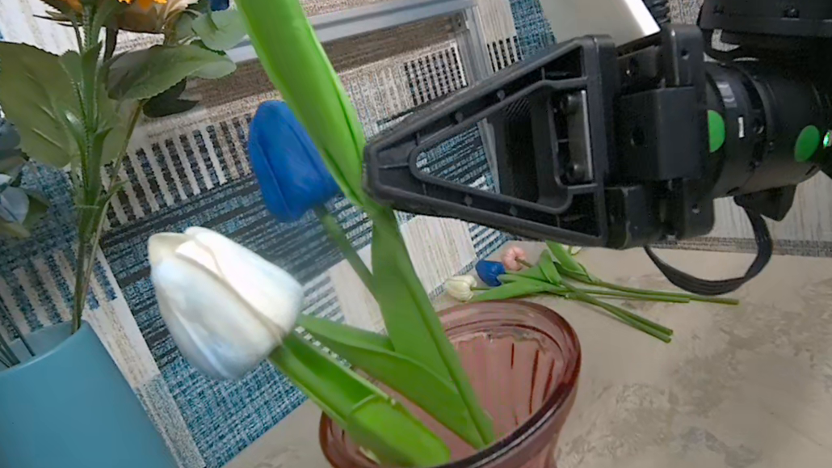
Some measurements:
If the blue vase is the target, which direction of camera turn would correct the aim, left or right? left
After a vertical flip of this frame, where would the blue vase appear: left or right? left
